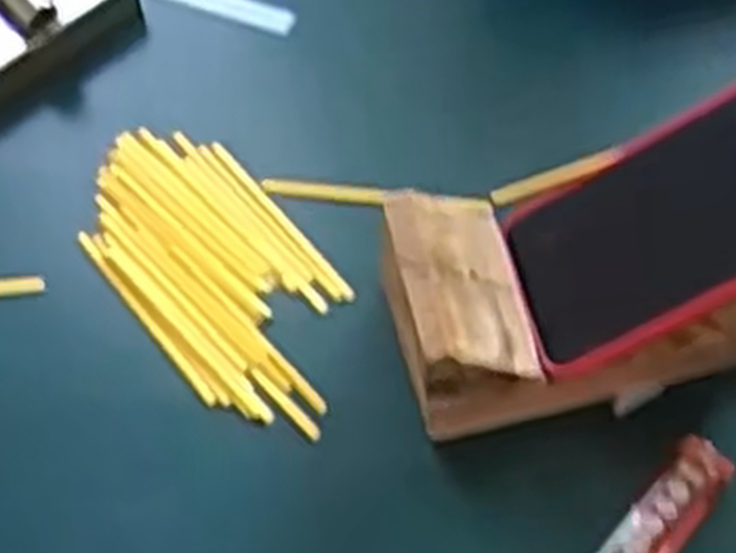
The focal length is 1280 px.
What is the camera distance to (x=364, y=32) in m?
0.82

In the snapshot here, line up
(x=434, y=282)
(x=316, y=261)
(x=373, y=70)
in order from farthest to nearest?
1. (x=373, y=70)
2. (x=316, y=261)
3. (x=434, y=282)

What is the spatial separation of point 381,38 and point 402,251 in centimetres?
34.6

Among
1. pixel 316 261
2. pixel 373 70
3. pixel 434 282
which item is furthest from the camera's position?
pixel 373 70

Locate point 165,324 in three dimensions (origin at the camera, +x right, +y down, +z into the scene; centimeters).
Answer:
(-9.1, 2.2, 57.4)

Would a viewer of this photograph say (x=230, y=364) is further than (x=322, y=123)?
No

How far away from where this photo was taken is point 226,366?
0.56 m

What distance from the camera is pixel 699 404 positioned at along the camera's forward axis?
0.54 metres

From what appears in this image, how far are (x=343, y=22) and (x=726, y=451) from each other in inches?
16.27

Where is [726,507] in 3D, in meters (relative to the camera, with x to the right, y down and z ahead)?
(0.142, 0.092, 0.513)

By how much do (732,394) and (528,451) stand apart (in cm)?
8.8

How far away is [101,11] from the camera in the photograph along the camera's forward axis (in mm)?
639

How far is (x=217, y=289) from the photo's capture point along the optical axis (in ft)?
1.90

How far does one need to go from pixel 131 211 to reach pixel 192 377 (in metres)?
0.10

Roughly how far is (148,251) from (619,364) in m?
0.22

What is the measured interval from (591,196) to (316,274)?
0.13 meters

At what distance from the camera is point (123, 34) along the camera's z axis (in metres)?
0.66

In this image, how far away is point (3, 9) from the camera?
629 mm

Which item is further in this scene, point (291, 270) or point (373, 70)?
point (373, 70)

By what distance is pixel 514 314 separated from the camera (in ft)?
1.73

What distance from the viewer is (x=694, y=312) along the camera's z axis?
499 mm

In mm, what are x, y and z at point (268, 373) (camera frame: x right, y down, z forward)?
(-43, 42, 555)

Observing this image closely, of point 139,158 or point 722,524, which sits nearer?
point 722,524
